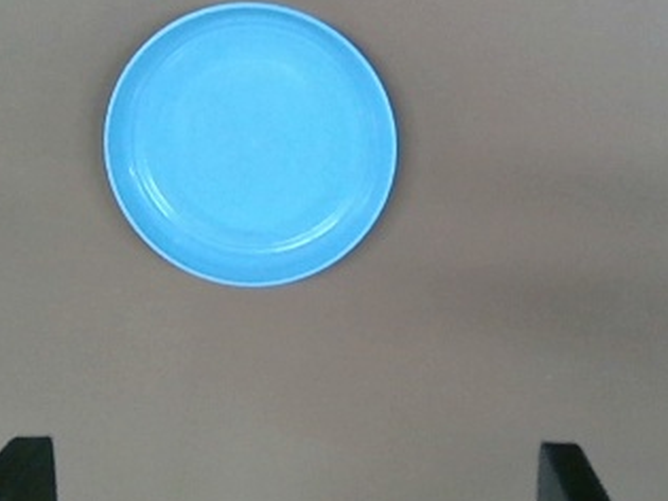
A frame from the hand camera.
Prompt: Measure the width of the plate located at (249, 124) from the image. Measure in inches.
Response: 7.8 inches.

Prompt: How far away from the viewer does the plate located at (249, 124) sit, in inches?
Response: 22.5 inches.

